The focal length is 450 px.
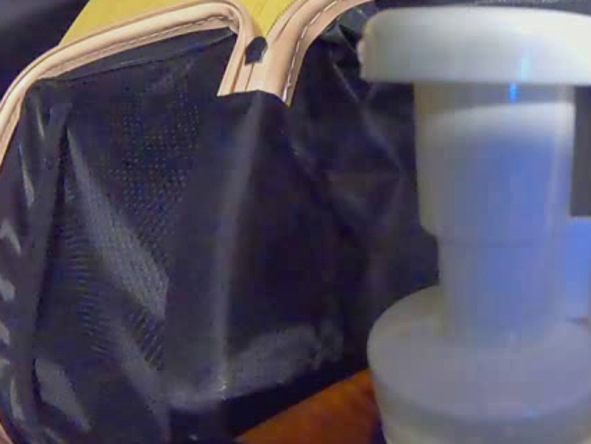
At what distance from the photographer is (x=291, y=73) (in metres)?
0.191

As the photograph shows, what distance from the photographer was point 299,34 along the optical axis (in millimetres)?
191

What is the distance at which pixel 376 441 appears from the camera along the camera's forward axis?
92mm

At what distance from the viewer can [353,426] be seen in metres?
0.100

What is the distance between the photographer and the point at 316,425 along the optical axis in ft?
0.336

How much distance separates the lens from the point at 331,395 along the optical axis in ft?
0.388

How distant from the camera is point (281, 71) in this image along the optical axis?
18.6cm

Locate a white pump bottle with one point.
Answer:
(497,258)
